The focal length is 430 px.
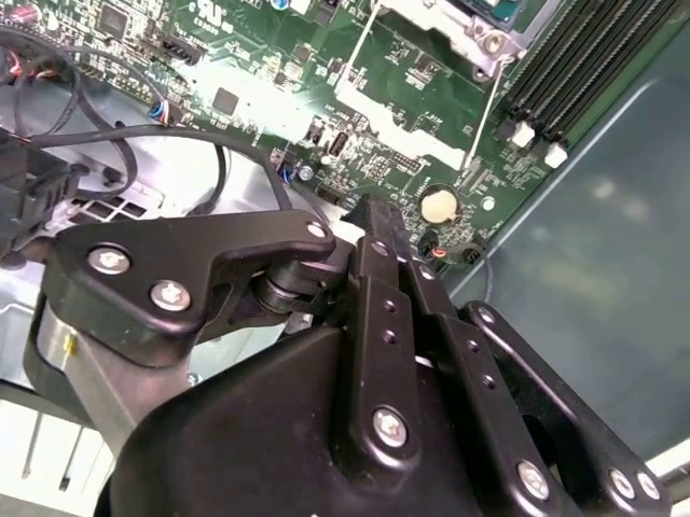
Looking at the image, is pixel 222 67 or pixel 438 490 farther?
pixel 222 67

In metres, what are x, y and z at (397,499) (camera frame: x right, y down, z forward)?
(0.008, 0.036, 0.063)

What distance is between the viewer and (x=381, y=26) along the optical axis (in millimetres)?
193

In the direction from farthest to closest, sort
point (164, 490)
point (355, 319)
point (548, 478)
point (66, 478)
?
point (66, 478) > point (355, 319) > point (548, 478) > point (164, 490)

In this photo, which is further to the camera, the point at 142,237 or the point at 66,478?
the point at 66,478

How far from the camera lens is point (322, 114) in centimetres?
21.6

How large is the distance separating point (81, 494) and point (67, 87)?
0.464m

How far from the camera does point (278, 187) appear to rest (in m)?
0.204

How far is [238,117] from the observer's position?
0.218 meters

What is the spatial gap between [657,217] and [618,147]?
0.049 metres

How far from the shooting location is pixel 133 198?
0.257 meters

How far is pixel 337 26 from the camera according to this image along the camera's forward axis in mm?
193

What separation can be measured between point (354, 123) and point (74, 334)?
0.174 m

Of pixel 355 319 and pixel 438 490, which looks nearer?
pixel 438 490

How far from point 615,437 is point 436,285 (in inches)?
2.25

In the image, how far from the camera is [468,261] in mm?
254

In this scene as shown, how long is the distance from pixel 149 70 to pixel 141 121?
37 mm

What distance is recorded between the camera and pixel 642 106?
19.1 centimetres

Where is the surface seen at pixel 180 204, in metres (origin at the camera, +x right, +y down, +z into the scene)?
(-0.100, -0.031, 0.261)

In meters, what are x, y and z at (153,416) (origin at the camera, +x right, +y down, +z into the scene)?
(-0.027, 0.023, 0.060)

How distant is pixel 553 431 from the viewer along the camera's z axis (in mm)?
100

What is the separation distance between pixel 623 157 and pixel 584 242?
1.64 inches

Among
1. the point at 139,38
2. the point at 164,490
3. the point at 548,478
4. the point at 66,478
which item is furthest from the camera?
the point at 66,478
